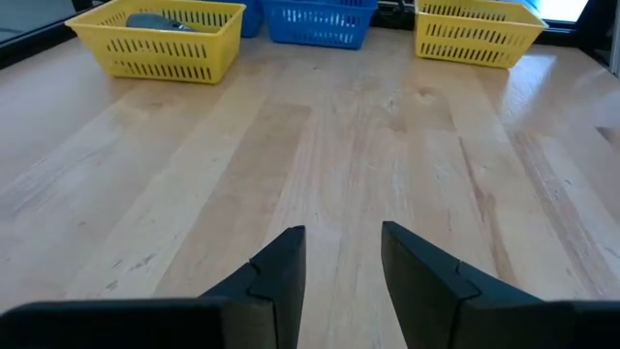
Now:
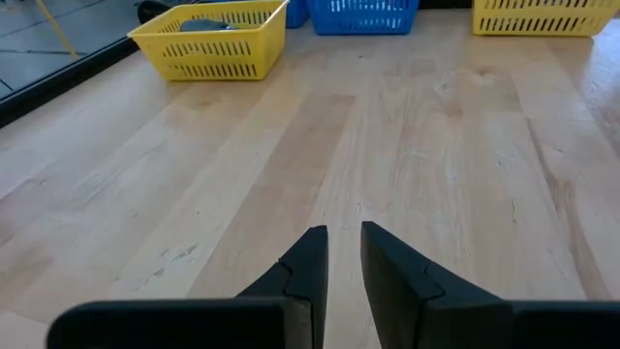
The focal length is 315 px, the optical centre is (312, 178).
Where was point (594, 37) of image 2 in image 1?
[509, 69]
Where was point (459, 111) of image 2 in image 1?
[404, 127]
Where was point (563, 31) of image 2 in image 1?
[487, 61]
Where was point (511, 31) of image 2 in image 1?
[446, 57]
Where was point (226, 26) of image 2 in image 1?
[178, 25]
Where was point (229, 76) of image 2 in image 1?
[181, 77]
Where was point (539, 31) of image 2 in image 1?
[468, 59]
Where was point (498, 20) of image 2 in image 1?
[436, 46]
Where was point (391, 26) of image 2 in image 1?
[344, 41]
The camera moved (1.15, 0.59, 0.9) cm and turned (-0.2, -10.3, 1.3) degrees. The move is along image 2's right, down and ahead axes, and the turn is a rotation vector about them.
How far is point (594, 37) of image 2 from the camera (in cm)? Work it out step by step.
In image 1: (509, 69)
Lens distortion: small
Without the rotation = (509, 69) rotated by (0.2, 10.3, -1.3) degrees = (596, 46)
Shift in y = 46 - 37 = 9 px, too small to triangulate
Depth by eye ≈ 34.4 cm
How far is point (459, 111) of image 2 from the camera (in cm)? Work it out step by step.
In image 1: (404, 127)
Lens distortion: small
Without the rotation = (404, 127) rotated by (0.2, 10.3, -1.3) degrees = (468, 119)
Shift in x = 468 - 459 = 9 px, too small to triangulate
Depth by eye ≈ 26.3 cm
